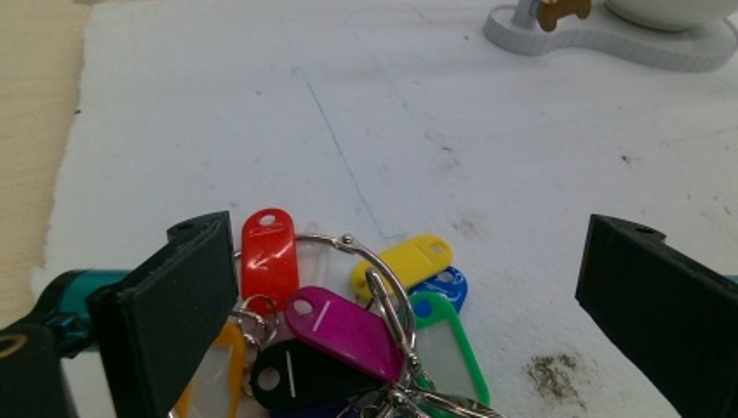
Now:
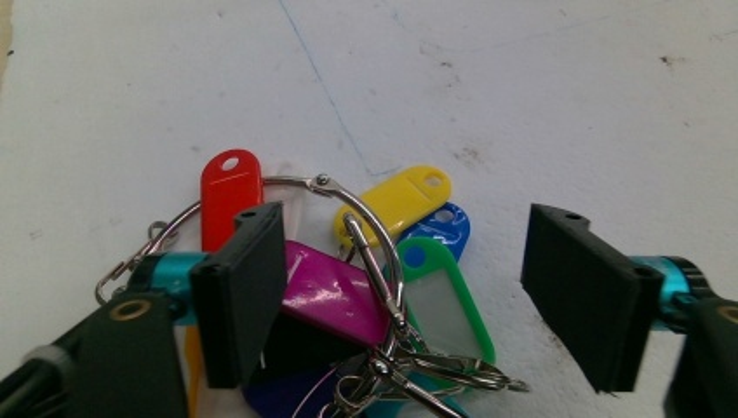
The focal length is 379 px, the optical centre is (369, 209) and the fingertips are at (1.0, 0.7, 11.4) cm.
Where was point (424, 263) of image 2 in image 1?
[430, 315]
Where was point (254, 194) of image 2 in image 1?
[288, 247]
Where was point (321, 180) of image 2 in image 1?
[345, 239]
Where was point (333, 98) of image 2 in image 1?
[352, 170]
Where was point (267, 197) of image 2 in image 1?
[296, 251]
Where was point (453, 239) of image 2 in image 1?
[453, 297]
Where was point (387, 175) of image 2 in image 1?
[397, 239]
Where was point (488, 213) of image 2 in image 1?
[482, 276]
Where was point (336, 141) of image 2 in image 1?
[354, 207]
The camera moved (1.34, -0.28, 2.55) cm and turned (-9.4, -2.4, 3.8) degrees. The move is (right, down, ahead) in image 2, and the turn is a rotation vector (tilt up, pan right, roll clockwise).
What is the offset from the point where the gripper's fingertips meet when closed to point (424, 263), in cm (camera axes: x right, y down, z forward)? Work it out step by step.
Same point in image 1: (430, 315)
Lens distortion: small
Without the rotation = (430, 315) rotated by (9.4, 2.4, -3.8) degrees = (449, 246)
Disparity in x = 449 − 424 = 25 px
Pixels from centre = 449 − 369 = 80 px
Depth = (focal length × move right − pixels from centre × move ahead) ÷ disparity = (379 × 1.34 − 80 × 2.55) ÷ 25 = (507.86 − 204) ÷ 25 = 303.86 ÷ 25 = 12.2 cm
Right of the camera = (x − centre x) × depth ÷ focal length = (424 − 369) × 12.2 ÷ 379 = 1.8 cm
Down from the camera = (y − centre y) × depth ÷ focal length = (263 − 209) × 12.2 ÷ 379 = 1.7 cm
Offset = (right, down, depth) − fingertips = (1.8, 1.7, 12.2) − (1.0, 0.7, 11.4) = (0.8, 1.0, 0.8) cm
Is that point where the fingertips would close? maybe
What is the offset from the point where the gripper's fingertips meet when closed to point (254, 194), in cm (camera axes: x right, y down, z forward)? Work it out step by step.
Same point in image 1: (288, 247)
Lens distortion: small
Without the rotation = (288, 247) rotated by (9.4, 2.4, -3.8) degrees = (305, 189)
Disparity in x = 305 − 254 = 51 px
Pixels from centre = 305 − 369 = -64 px
Depth = (focal length × move right − pixels from centre × move ahead) ÷ disparity = (379 × 1.34 − (-64) × 2.55) ÷ 51 = (507.86 − (-163.2)) ÷ 51 = 671.06 ÷ 51 = 13.2 cm
Right of the camera = (x − centre x) × depth ÷ focal length = (254 − 369) × 13.2 ÷ 379 = -4.0 cm
Down from the camera = (y − centre y) × depth ÷ focal length = (194 − 209) × 13.2 ÷ 379 = -0.5 cm
Offset = (right, down, depth) − fingertips = (-4.0, -0.5, 13.2) − (1.0, 0.7, 11.4) = (-5.0, -1.2, 1.8) cm
Is that point where the fingertips would close? no
